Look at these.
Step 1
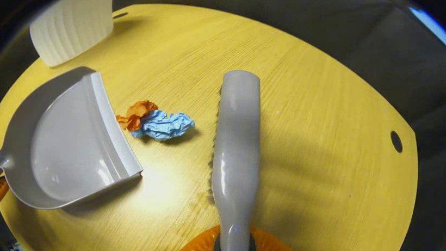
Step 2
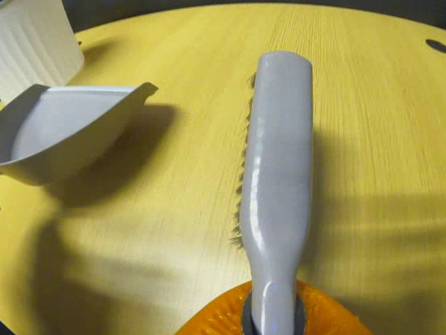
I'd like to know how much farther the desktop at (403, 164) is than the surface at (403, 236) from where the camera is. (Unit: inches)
About 1.3 inches

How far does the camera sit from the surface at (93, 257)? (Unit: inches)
About 7.7 inches

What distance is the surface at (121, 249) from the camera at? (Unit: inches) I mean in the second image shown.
About 7.7 inches

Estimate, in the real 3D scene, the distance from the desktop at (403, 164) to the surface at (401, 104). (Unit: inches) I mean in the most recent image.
About 3.6 inches

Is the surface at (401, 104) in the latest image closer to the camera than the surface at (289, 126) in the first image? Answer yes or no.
No

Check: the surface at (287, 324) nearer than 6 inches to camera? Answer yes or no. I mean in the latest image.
Yes

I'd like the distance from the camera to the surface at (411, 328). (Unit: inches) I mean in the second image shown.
About 4.7 inches

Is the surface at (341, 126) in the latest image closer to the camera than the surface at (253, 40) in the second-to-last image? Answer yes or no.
Yes

